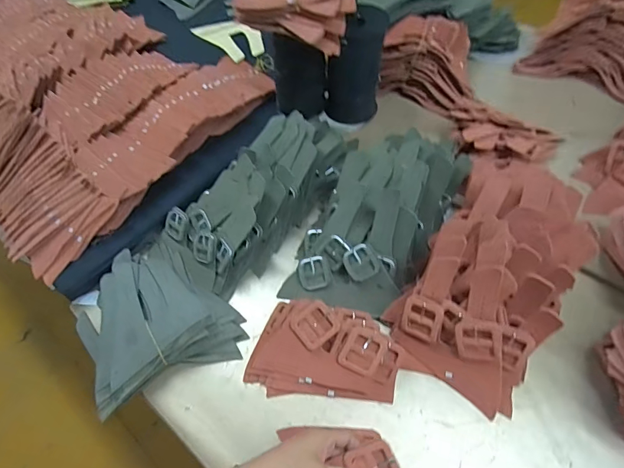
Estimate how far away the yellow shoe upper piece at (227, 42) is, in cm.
93.8
